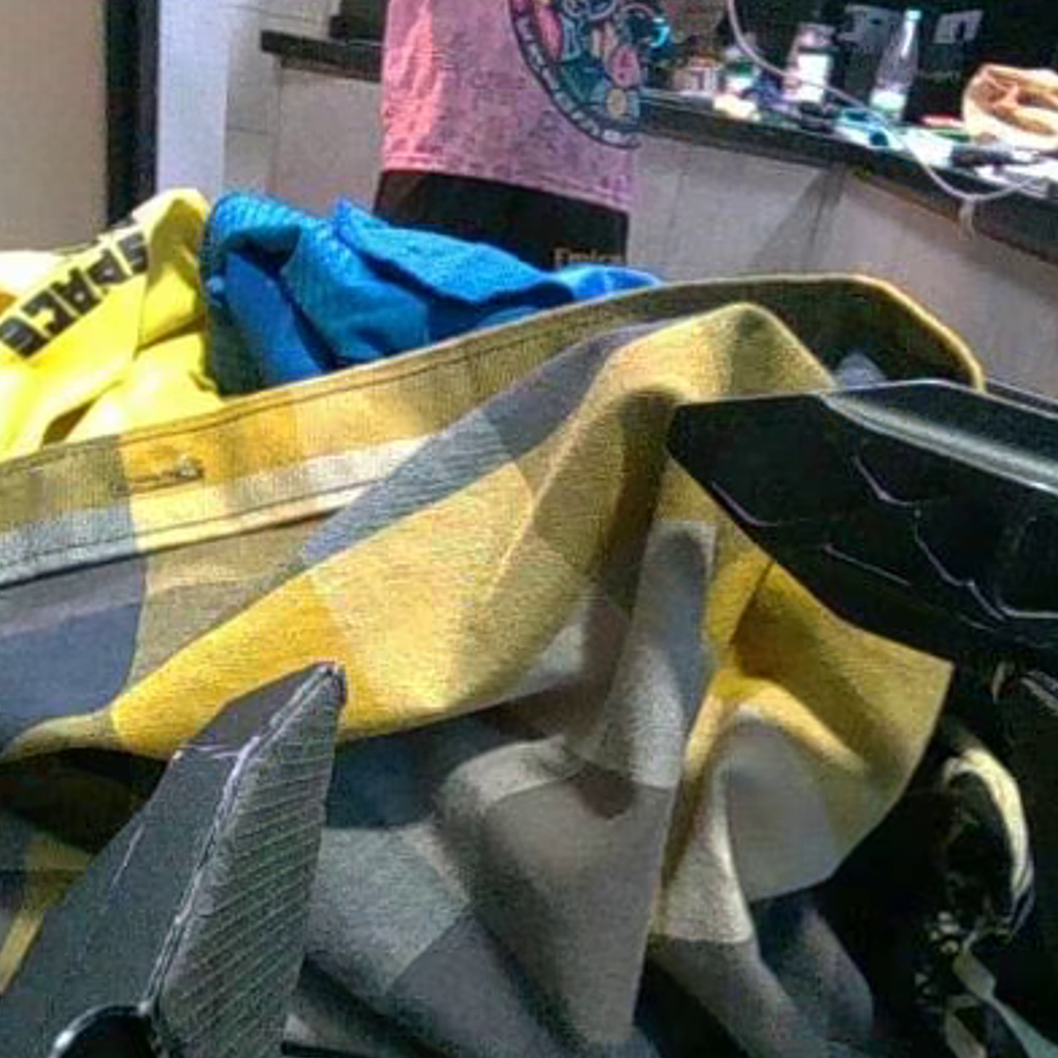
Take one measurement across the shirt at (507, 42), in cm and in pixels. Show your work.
Real size ≈ 27.5 cm
Edge pixels: (389, 24), (642, 63)
Size in pixels = √((642 − 389)² + (63 − 24)²) = 256 px
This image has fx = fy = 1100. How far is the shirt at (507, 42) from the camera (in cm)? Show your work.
Distance from the camera = focal length × real size ÷ size in pixels = 1100 × 27.5 ÷ 256 = 118.2 cm
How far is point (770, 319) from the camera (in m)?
0.151
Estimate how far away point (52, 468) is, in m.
0.201
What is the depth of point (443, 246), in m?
0.369
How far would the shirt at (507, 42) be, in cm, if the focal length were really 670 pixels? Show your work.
Distance from the camera = focal length × real size ÷ size in pixels = 670 × 27.5 ÷ 256 = 72.0 cm
